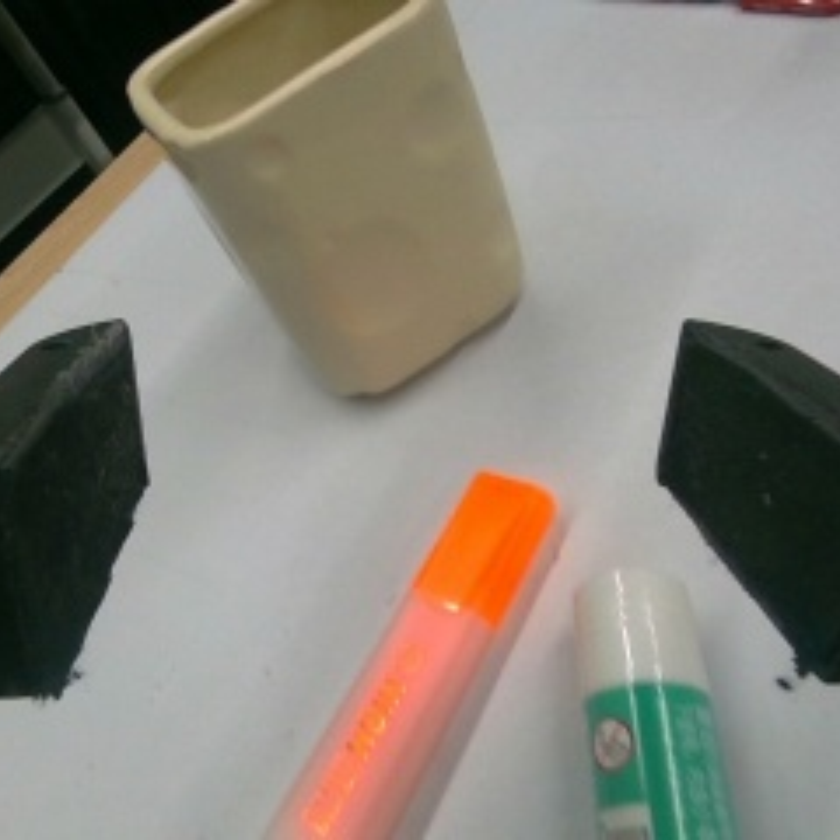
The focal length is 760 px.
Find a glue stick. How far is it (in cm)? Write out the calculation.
Location: (645, 680)
Edges: (587, 716), (709, 700)
Size in pixels = √((709 - 587)² + (716 - 700)²) = 123 px
Physical size ≈ 2.3 cm
Distance = focal length × physical size / size in pixels = 760 × 2.3 / 123 = 14.2 cm
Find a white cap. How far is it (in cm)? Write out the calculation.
Location: (635, 614)
Edges: (579, 633), (694, 626)
Size in pixels = √((694 - 579)² + (633 - 626)²) = 115 px
Physical size ≈ 2.3 cm
Distance = focal length × physical size / size in pixels = 760 × 2.3 / 115 = 15.2 cm
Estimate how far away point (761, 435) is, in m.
0.087
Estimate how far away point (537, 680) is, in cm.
18.1
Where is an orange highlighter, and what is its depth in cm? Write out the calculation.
Location: (404, 719)
Edges: (379, 646), (466, 697)
Size in pixels = √((466 - 379)² + (697 - 646)²) = 101 px
Physical size ≈ 2.4 cm
Distance = focal length × physical size / size in pixels = 760 × 2.4 / 101 = 18.1 cm
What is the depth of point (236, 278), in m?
0.343
